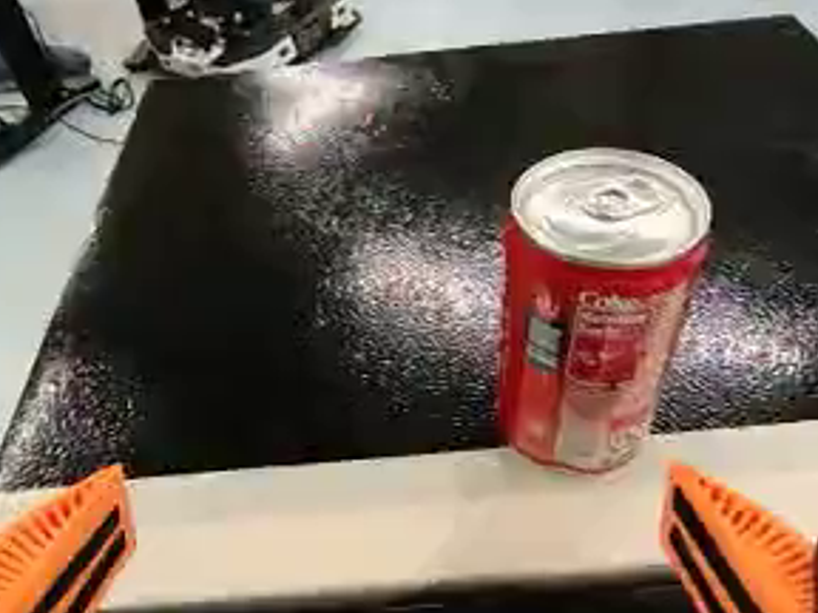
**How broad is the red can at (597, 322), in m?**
0.052

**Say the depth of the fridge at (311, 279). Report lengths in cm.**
33.9

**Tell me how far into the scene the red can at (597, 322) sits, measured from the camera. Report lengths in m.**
0.192

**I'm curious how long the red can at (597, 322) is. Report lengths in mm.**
110

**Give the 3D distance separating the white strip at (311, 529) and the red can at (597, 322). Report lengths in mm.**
125

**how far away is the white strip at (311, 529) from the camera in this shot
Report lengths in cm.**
24.4

